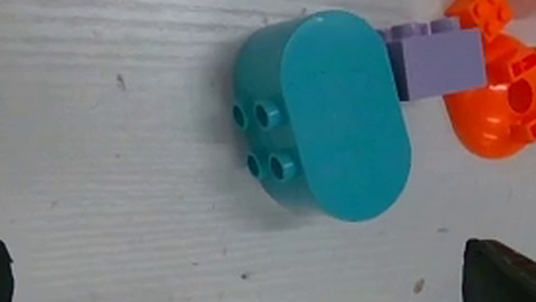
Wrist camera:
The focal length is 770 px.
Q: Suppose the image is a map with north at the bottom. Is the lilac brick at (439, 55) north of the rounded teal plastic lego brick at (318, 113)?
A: No
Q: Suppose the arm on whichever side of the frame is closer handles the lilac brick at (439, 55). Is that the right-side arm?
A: Yes
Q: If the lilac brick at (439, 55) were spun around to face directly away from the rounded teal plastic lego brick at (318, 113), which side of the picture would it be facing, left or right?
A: Right
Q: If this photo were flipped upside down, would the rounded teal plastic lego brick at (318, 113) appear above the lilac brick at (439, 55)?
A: Yes
